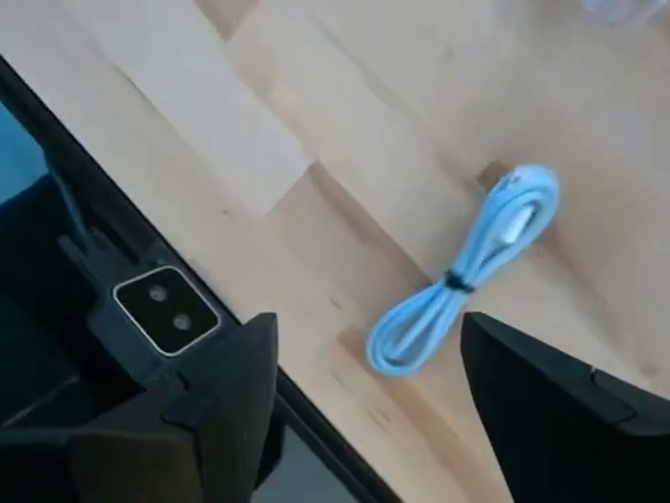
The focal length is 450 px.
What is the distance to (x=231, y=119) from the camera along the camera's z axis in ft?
0.739

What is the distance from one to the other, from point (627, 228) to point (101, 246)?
23.9cm

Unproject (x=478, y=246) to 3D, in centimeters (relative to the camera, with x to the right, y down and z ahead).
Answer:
(5.9, -0.2, 18.6)

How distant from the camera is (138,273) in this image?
0.221 metres

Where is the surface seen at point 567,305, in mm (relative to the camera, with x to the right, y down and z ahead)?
(100, 23, 193)

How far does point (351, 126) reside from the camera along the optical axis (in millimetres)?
206

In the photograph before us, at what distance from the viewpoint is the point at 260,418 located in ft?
0.286

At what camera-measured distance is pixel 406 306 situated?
207 mm

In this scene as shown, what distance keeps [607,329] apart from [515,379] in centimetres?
13.8

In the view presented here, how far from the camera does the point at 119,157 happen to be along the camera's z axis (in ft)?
0.834

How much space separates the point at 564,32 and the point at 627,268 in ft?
0.315

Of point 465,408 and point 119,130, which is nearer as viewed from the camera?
point 465,408

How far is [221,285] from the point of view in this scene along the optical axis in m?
0.250

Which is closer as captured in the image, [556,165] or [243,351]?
[243,351]

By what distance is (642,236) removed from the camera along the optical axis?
0.581 ft

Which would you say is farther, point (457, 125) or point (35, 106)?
point (35, 106)

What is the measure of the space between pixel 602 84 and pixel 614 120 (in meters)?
0.015
